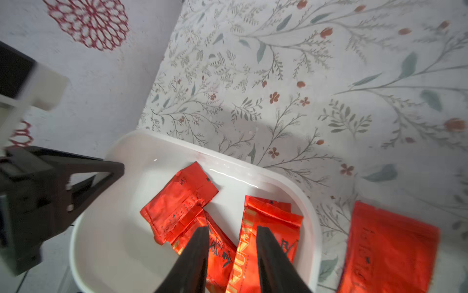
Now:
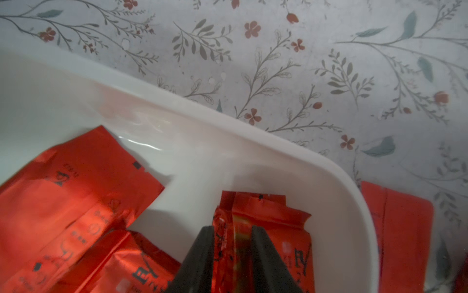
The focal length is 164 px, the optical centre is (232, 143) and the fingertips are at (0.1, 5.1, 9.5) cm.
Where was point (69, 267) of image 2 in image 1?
[182, 218]
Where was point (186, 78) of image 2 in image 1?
[237, 132]
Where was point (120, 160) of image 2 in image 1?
[201, 176]
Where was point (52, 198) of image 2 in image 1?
[179, 189]
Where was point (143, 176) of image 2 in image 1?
[210, 184]
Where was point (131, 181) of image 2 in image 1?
[205, 186]
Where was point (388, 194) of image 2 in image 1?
[382, 214]
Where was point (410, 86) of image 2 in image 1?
[413, 118]
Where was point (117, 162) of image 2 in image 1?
[199, 178]
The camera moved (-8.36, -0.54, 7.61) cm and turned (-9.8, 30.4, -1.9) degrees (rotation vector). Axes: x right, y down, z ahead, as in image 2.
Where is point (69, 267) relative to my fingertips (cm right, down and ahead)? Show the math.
In image 1: (182, 218)
Lens distortion: small, but non-square pixels can throw off triangulation
Depth ≈ 9.6 cm
Right of the camera ≈ -9.6 cm
Down from the camera ≈ 6.8 cm
Offset = (right, down, depth) − fingertips = (-9.6, 6.8, 9.6) − (0.1, 5.1, 9.5) = (-9.7, 1.7, 0.1) cm
Between the fingers? no
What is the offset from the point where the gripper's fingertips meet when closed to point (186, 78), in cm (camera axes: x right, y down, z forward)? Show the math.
In image 1: (237, 132)
Lens distortion: small
Without the rotation = (237, 132) rotated by (9.8, -30.4, 1.9) degrees = (142, 97)
Parallax in x = 142 − 186 = -44 px
Pixels from centre = 142 − 232 = -90 px
Depth = (focal length × move right − pixels from centre × move ahead) ÷ parallax = (164 × (-8.36) − (-90) × 7.61) ÷ (-44) = (-1371.04 − (-684.9)) ÷ (-44) = -686.14 ÷ (-44) = 15.6 cm
Right of the camera ≈ -4.3 cm
Down from the camera ≈ -5.8 cm
Offset = (right, down, depth) − fingertips = (-4.3, -5.8, 15.6) − (0.1, 5.1, 9.5) = (-4.4, -10.9, 6.1) cm
Between the fingers? no
